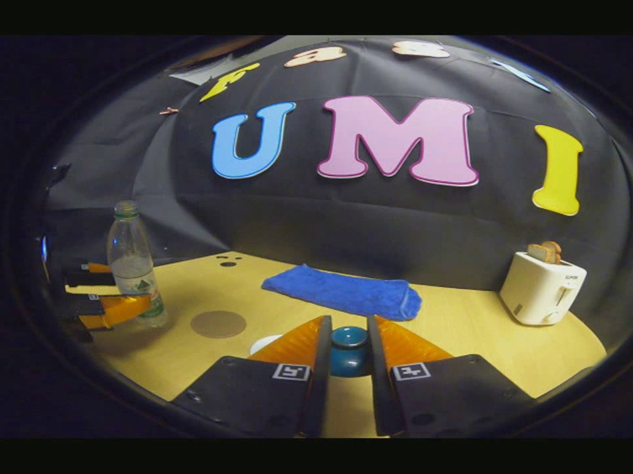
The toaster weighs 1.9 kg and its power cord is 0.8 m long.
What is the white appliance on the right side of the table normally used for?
It is used for toasting slices of bread.
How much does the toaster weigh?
The toaster weighs 1.9 kg.
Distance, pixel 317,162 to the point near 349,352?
52.9 centimeters
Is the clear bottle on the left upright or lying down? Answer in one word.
Upright
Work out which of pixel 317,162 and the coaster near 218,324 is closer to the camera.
the coaster near 218,324
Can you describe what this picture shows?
A gripper with orange fingers is at a teal cup-like object on a light wooden table with a bottle, a blue cloth and a toaster, in front of a black backdrop with colourful letters.
